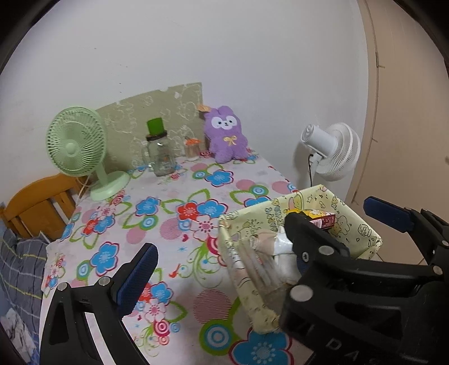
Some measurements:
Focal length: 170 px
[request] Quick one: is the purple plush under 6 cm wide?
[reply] No.
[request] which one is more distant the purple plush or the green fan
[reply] The purple plush.
